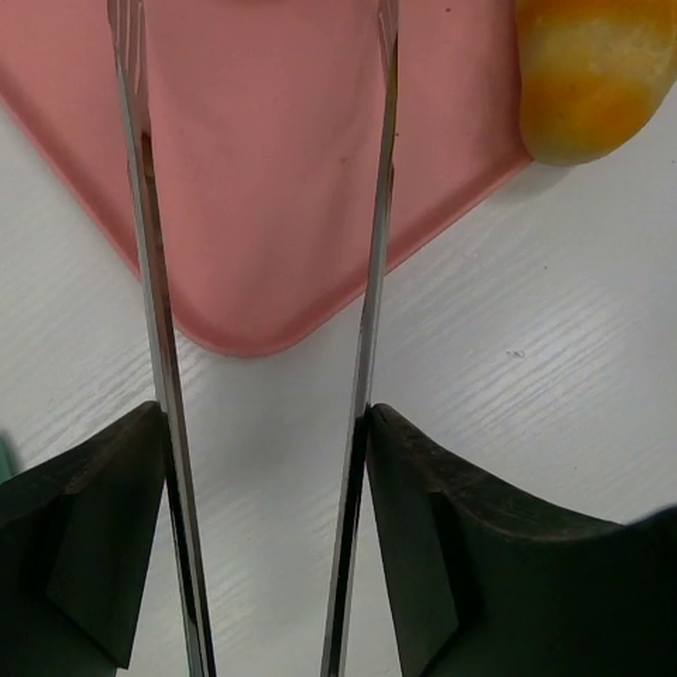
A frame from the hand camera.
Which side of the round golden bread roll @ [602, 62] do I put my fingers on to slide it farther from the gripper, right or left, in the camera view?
Left
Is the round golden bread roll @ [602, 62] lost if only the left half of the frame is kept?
Yes
